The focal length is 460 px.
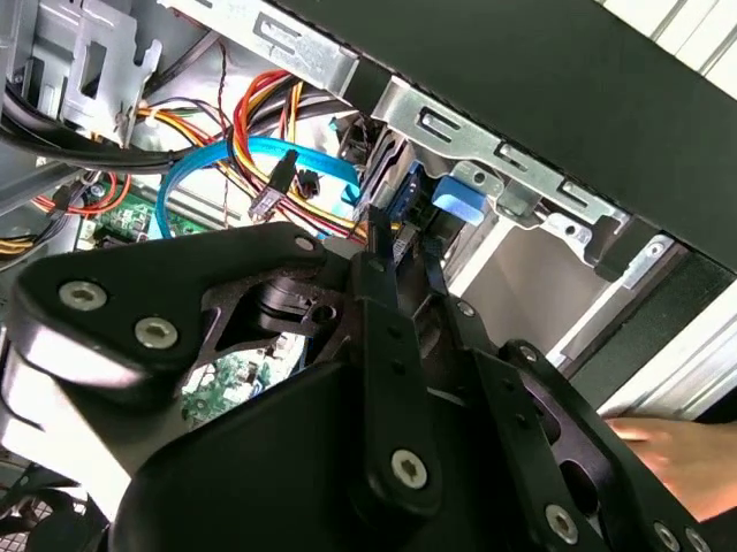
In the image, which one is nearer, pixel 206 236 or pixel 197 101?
pixel 206 236

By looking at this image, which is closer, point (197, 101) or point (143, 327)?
point (143, 327)

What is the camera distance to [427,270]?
139 mm

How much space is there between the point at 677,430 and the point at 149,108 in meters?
0.45

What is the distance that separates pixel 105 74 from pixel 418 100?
182 mm

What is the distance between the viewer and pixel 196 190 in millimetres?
304

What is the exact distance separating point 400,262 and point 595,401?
0.09 m

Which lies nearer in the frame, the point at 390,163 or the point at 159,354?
the point at 159,354

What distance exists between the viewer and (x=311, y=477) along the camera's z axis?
0.06 metres

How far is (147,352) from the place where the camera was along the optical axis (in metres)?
0.06

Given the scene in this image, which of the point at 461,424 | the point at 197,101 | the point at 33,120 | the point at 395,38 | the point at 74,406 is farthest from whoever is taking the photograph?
the point at 197,101

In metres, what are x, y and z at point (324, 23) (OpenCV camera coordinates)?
(-0.010, -0.061, 0.110)

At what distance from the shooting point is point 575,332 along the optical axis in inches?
6.27

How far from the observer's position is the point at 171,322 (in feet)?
0.23

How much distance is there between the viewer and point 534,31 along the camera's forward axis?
110 millimetres

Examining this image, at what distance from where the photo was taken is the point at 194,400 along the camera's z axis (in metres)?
0.38

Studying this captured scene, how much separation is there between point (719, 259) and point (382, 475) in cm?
13.4

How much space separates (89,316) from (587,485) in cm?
9.9

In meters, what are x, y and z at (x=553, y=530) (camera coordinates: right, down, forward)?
(0.027, 0.037, 0.064)

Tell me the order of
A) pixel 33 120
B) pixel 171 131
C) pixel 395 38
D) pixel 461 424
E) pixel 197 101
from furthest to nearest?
pixel 171 131
pixel 197 101
pixel 33 120
pixel 395 38
pixel 461 424

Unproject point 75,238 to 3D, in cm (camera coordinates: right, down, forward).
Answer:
(-20.2, -2.4, 31.4)

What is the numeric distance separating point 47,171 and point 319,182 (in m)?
0.15

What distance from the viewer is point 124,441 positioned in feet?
0.21
